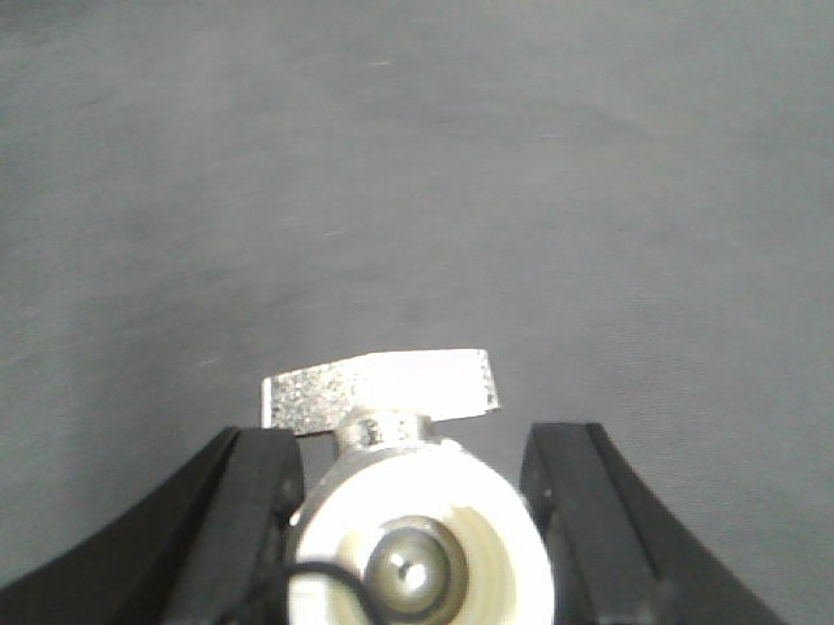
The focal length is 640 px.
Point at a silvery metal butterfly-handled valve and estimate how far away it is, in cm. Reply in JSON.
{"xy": [438, 537], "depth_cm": 10.2}
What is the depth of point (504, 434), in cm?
43.6
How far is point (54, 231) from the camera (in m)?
0.479
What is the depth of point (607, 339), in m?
0.463
